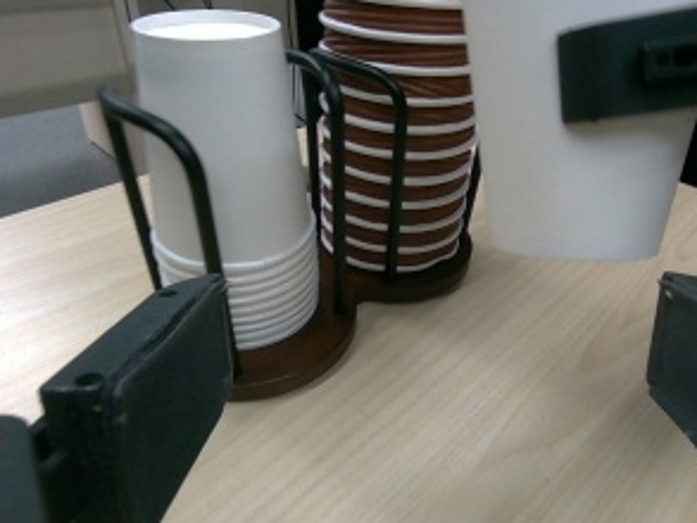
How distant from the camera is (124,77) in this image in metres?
1.498

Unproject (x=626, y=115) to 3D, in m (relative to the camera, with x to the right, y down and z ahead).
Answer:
(0.069, -0.036, 0.121)

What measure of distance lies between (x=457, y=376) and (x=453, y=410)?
21 millimetres

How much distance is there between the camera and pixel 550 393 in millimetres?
242

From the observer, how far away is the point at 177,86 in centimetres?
18.7

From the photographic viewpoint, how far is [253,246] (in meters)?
0.221

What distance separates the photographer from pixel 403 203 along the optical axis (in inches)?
10.57

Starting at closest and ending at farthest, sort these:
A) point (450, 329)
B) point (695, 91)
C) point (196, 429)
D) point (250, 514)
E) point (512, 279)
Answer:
point (196, 429), point (695, 91), point (250, 514), point (450, 329), point (512, 279)

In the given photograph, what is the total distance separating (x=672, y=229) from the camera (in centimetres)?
36.4

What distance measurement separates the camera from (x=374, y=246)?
286mm

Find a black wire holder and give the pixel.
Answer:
(289, 360)

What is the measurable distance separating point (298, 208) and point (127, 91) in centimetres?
149.2

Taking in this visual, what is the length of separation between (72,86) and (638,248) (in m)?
1.583

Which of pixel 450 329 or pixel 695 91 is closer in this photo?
pixel 695 91

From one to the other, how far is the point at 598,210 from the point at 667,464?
143 mm

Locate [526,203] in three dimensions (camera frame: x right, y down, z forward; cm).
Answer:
(5.3, -1.7, 14.8)

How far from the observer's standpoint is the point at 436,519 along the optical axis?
0.195m

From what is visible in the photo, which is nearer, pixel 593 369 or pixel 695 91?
pixel 695 91
